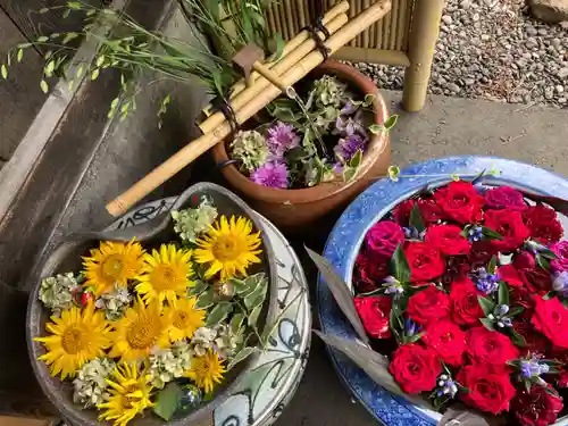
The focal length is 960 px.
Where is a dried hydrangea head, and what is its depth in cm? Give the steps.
Position in the image: (92, 382)
Edges: (82, 404), (105, 358)
Span in pixels = sqrt((105 - 82)**2 + (404 - 358)**2) = 51 px
True span ~ 6.4 cm
Depth = focal length * true span / span in pixels = 960 * 6.4 / 51 = 120.5 cm
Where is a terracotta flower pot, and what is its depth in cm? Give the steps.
Position in the image: (324, 192)
Edges: (262, 213), (385, 106)
Span in pixels = sqrt((385 - 262)**2 + (213 - 106)**2) = 163 px
True span ~ 24.4 cm
Depth = focal length * true span / span in pixels = 960 * 24.4 / 163 = 143.7 cm
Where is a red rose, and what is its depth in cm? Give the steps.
Position in the image: (485, 387)
Edges: (458, 373), (509, 402)
Span in pixels = sqrt((509 - 458)**2 + (402 - 373)**2) = 59 px
True span ~ 7.3 cm
Depth = focal length * true span / span in pixels = 960 * 7.3 / 59 = 118.8 cm
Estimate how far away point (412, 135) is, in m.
1.76
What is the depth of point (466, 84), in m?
1.81
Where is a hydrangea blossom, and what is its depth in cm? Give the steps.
Position in the image: (250, 149)
Edges: (239, 132), (261, 165)
Span in pixels = sqrt((261 - 239)**2 + (165 - 132)**2) = 40 px
True span ~ 6.0 cm
Depth = focal length * true span / span in pixels = 960 * 6.0 / 40 = 144.0 cm
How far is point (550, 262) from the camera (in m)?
1.27
